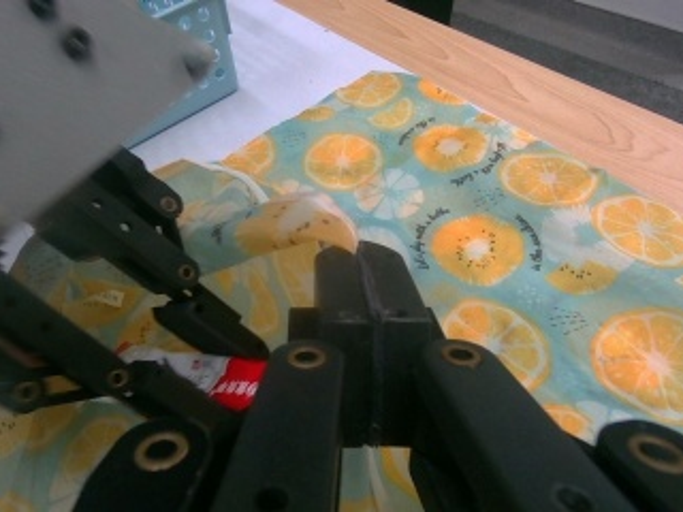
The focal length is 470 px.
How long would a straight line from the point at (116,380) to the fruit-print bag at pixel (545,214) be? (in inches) 9 in
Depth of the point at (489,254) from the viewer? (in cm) 26 cm
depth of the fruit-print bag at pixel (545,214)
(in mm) 260 mm
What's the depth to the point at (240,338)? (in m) 0.15 m
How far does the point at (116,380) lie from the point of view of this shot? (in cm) 13 cm
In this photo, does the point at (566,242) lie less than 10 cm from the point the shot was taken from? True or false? false
